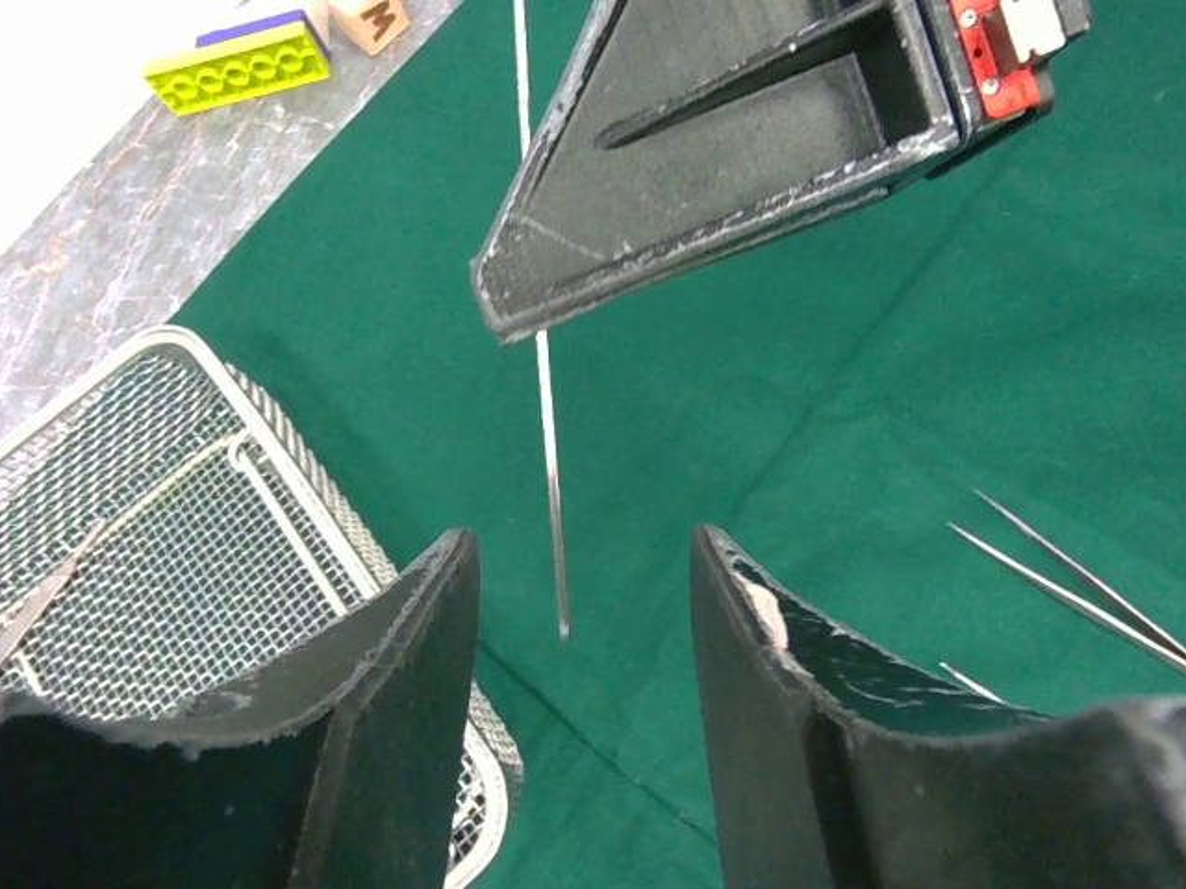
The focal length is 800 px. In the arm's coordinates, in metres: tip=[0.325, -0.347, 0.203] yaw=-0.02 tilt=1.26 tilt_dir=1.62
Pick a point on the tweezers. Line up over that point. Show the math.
Tweezers: at (1138, 630)
Where the gripper would land: (679, 657)
Gap right in the picture ≈ 0.169 m
Gap up in the picture ≈ 0.004 m
Picture right, in the arm's axes = (cos(yaw), sin(yaw)) = (cos(-0.02), sin(-0.02)) = (1.000, -0.020)
Picture up, in the arm's axes = (-sin(yaw), cos(yaw)) = (0.020, 1.000)
Move = gap right · picture right + gap up · picture up = 0.169 · (1.000, -0.020) + 0.004 · (0.020, 1.000) = (0.169, 0.001) m
New position = tip + move = (0.325, -0.347) + (0.169, 0.001) = (0.494, -0.346) m
Length of the move = √(0.169² + 0.001²) = 0.169 m
Lined up before the move (within 0.02 m)? 0.169 ≥ 0.02, so no
